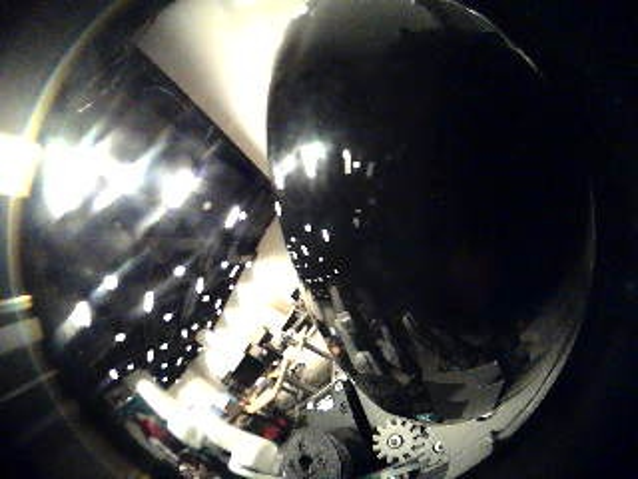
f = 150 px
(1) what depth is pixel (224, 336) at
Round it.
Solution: 4.72m.
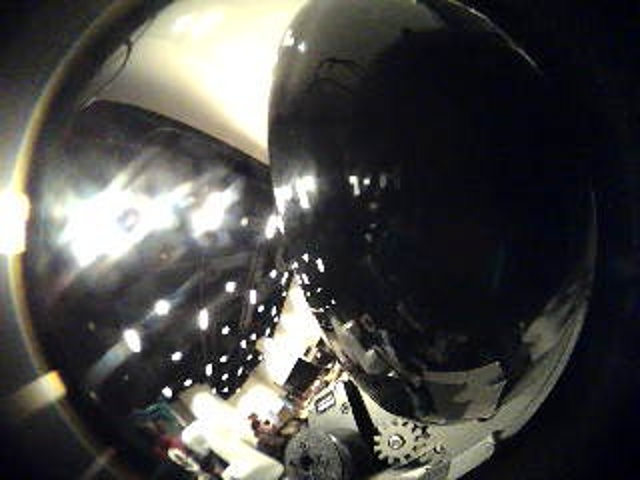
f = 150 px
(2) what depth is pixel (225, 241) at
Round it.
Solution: 3.04m.
